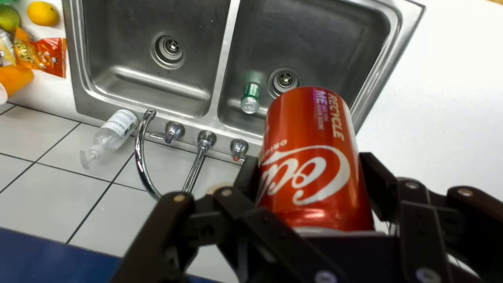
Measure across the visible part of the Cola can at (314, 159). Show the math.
Real size ≈ 5.1 cm
Opposite edges: (259, 164), (357, 156)
Size in pixels = √((357 - 259)² + (164 - 156)²) = 98 px
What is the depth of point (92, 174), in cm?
77.0
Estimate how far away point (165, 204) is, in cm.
11.2
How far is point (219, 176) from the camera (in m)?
0.893
